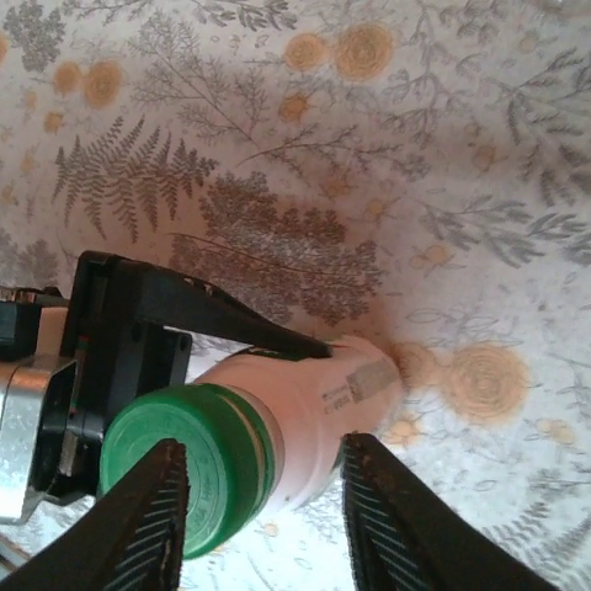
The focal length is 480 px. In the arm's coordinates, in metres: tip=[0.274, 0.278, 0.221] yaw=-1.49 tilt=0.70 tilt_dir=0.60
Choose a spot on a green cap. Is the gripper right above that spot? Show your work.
Green cap: at (219, 427)
Spot straight below the gripper: (351, 415)
Offset right in the picture ≈ -0.017 m
Offset up in the picture ≈ 0.004 m
Picture right, in the arm's axes = (cos(yaw), sin(yaw)) = (cos(-1.49), sin(-1.49)) = (0.081, -0.997)
Picture up, in the arm's axes = (-sin(yaw), cos(yaw)) = (0.997, 0.081)
Move = offset right × picture right + offset up × picture up = -0.017 × (0.081, -0.997) + 0.004 × (0.997, 0.081) = (0.003, 0.017) m
New position = tip + move = (0.274, 0.278) + (0.003, 0.017) = (0.277, 0.295) m
Length of the move = √(0.003² + 0.017²) = 0.017 m
Lined up (within 0.02 m)? 0.017 < 0.02, so yes
